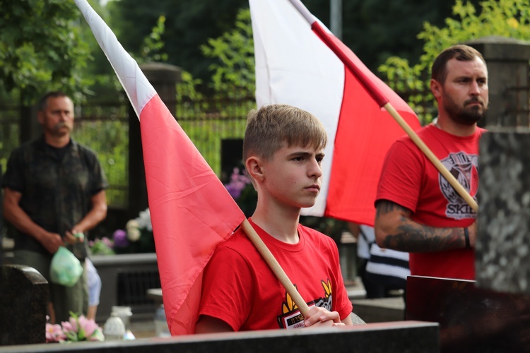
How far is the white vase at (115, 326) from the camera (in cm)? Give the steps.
Edges: (113, 313), (113, 340)
Actual size: about 18.3 cm
Size in the image = 340 - 313 = 27 px
Focal length: about 2040 px
Distance from the camera = focal length * actual size / size in the image = 2040 * 18.3 / 27 = 1382.7 cm
